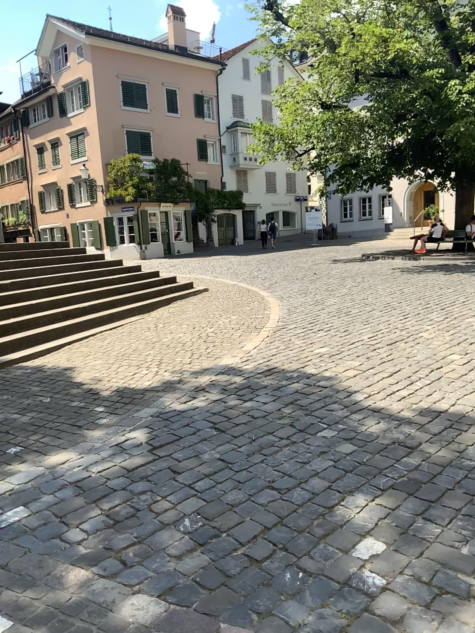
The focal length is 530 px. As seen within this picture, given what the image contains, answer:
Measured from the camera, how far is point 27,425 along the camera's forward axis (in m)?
4.21

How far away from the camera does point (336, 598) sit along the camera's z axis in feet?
6.91

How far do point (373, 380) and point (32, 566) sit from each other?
3.18 m

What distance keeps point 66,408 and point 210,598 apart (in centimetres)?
279

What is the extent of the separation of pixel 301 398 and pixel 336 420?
1.81ft

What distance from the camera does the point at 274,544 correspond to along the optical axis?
247 cm

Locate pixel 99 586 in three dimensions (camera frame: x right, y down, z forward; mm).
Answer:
(-590, 1148, 2236)

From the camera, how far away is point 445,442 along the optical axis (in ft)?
11.2

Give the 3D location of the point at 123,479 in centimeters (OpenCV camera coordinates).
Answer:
(-69, 99, 318)

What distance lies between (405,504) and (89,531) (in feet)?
5.32

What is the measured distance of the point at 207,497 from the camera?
2926mm

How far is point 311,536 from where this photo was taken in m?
2.51

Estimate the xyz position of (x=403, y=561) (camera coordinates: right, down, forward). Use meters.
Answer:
(0.72, 1.07, 2.30)

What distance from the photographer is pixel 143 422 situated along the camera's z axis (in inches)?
161

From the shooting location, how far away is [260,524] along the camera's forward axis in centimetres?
264

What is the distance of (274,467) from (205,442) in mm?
614

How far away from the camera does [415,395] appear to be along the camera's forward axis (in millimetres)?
4258
